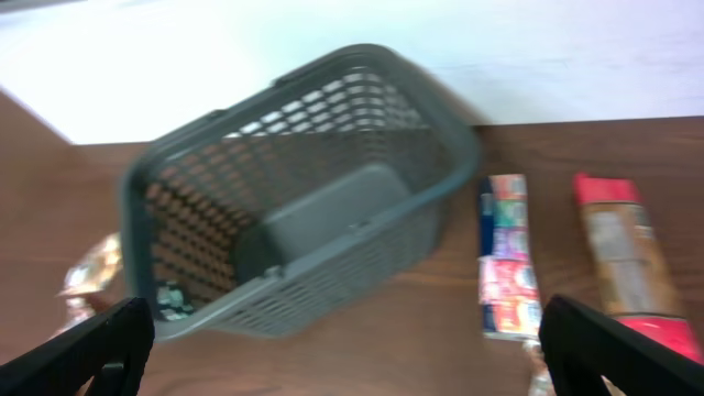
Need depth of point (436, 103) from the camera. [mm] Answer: It's roughly 452 mm from the lens.
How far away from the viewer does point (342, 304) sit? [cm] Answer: The depth is 59.8 cm.
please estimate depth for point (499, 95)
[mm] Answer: I'd say 683 mm.
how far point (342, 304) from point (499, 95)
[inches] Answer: Estimated: 19.2 in.
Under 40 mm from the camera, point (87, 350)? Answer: No
